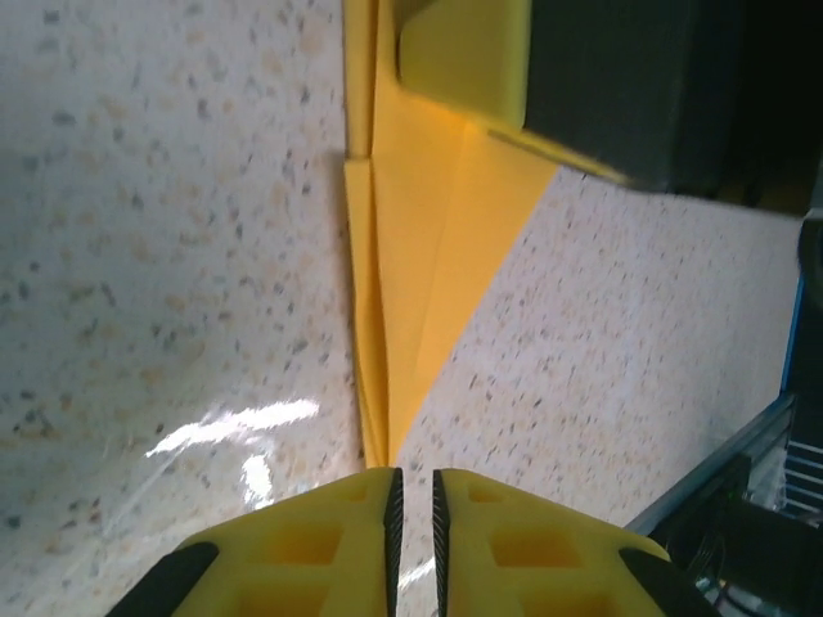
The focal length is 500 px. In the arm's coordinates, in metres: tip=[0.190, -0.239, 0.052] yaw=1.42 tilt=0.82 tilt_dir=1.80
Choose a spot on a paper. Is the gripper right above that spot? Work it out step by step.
Paper: at (441, 196)
Going straight down, the gripper lands at: (291, 419)
Error right in the picture ≈ 0.053 m
Error up in the picture ≈ 0.056 m
Picture right, in the arm's axes = (cos(yaw), sin(yaw)) = (cos(1.42), sin(1.42)) = (0.150, 0.989)
Picture up, in the arm's axes = (-sin(yaw), cos(yaw)) = (-0.989, 0.150)
Move = error right · picture right + error up · picture up = 0.053 · (0.150, 0.989) + 0.056 · (-0.989, 0.150) = (-0.047, 0.061) m
New position = tip + move = (0.190, -0.239) + (-0.047, 0.061) = (0.143, -0.178) m
Distance to move = √((-0.047)² + 0.061²) = 0.077 m
Lined up (within 0.02 m)? 0.077 ≥ 0.02, so no
